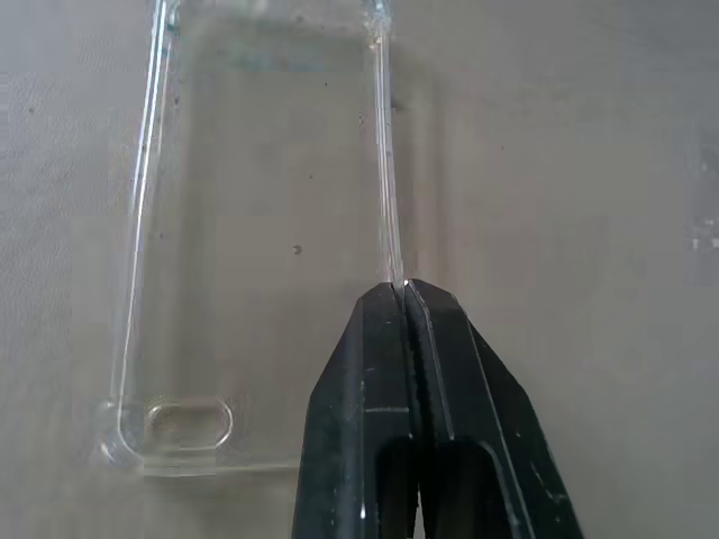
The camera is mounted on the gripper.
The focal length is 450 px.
So how far away from us is pixel column 427, row 56 in this picture?
(a) 13.1 centimeters
(b) 4.9 centimeters
(c) 8.0 centimeters
Answer: (a)
So how far away from us is pixel column 446, row 91 in this picture?
(a) 24.6 centimeters
(b) 46.8 centimeters
(c) 12.9 centimeters
Answer: (c)
So how far away from us is pixel column 404, row 165 in this picture?
(a) 7.7 centimeters
(b) 11.9 centimeters
Answer: (b)
So how far away from us is pixel column 251, row 302 in this picture?
(a) 24.3 centimeters
(b) 15.7 centimeters
(c) 10.2 centimeters
(d) 37.5 centimeters
Answer: (c)
So how far away from us is pixel column 71, row 116 in this picture?
(a) 64.1 centimeters
(b) 19.1 centimeters
(c) 10.5 centimeters
(d) 35.0 centimeters
Answer: (c)
